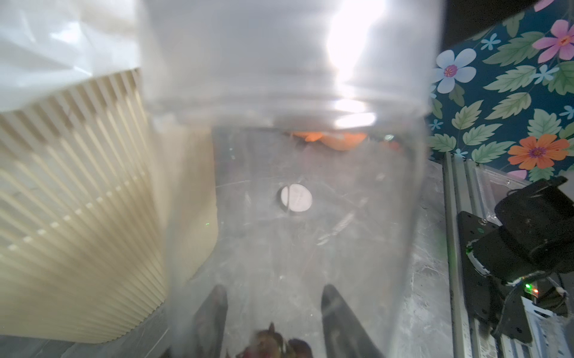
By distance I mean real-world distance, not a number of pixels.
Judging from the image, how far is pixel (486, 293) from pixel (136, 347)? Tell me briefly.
I get 48.8 cm.

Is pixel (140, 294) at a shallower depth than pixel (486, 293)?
yes

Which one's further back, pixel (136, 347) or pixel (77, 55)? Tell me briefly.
Pixel (136, 347), by depth.

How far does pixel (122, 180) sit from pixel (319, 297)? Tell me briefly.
About 27.1 cm apart.

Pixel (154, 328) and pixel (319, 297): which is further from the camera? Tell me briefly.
Pixel (319, 297), by depth.

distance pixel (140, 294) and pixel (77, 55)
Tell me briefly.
About 24.8 cm.

